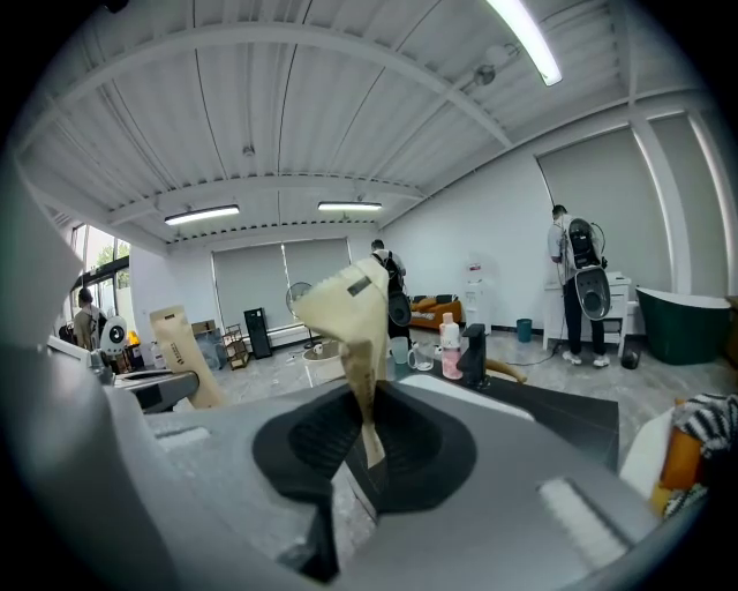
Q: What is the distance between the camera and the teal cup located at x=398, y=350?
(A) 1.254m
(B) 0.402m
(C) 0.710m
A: (C) 0.710m
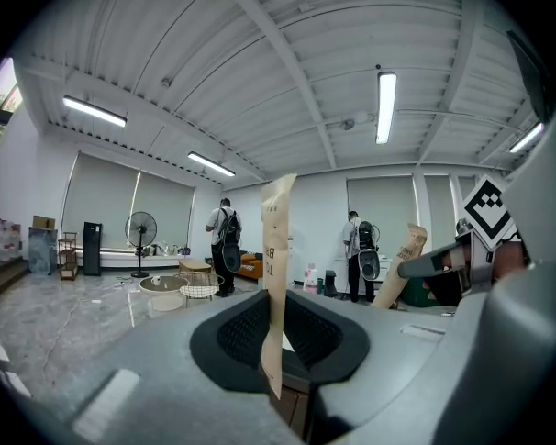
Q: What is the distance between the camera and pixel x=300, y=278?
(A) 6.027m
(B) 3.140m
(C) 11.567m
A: (B) 3.140m
